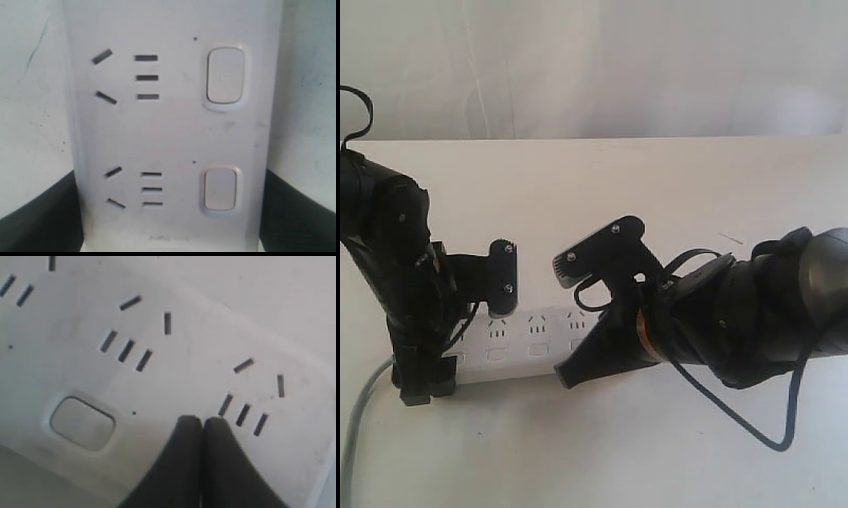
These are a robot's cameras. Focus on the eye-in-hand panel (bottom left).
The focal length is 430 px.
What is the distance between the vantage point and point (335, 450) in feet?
0.482

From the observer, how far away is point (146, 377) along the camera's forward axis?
5.78 inches

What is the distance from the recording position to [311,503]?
0.143 m

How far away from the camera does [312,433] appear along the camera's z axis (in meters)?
0.145

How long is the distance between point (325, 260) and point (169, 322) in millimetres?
73

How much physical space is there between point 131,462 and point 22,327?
0.191 ft

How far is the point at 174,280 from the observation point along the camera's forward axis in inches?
6.56

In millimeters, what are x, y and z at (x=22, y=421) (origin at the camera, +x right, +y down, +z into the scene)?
(-46, 13, 144)

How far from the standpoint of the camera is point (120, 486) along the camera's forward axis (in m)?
0.141

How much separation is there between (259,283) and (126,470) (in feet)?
0.287

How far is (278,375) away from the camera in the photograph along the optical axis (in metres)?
0.149

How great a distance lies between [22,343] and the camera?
0.149m

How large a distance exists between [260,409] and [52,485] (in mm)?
74

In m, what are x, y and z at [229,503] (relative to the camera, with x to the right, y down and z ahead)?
(0.012, 0.023, 0.082)

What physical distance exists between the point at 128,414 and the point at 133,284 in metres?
0.047

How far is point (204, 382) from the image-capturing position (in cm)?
14.7

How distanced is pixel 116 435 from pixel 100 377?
20 mm

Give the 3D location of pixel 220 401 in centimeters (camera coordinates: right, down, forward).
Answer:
(1.8, 0.7, 14.6)
